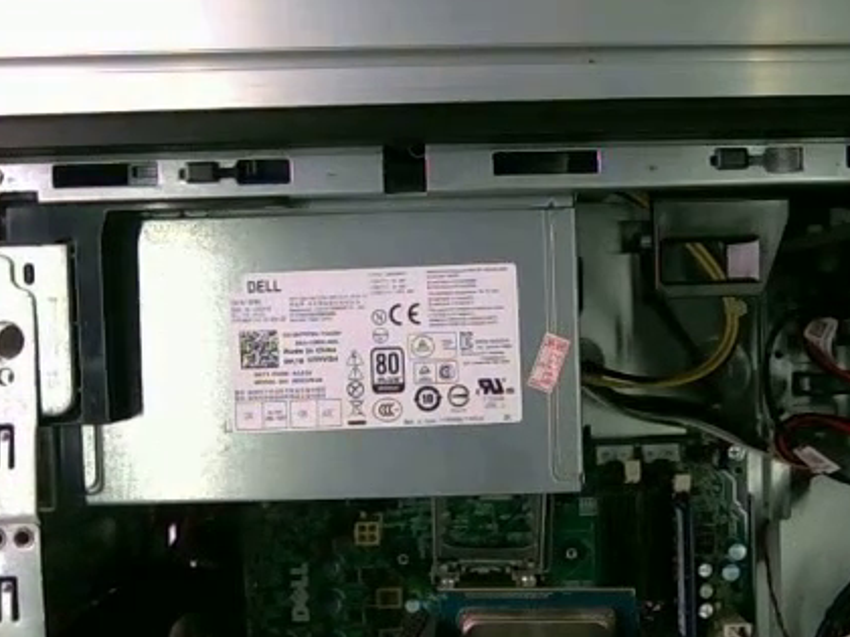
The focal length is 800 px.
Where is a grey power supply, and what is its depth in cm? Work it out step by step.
Pixel: (330, 352)
Endpoints: (143, 356), (574, 345)
Size in pixels = √((574 − 143)² + (356 − 345)²) = 431 px
Physical size ≈ 11.5 cm
Distance from the camera = focal length × physical size ÷ size in pixels = 800 × 11.5 ÷ 431 = 21.3 cm
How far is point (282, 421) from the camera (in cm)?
21.3
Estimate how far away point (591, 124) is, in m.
0.200
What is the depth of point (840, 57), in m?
0.375
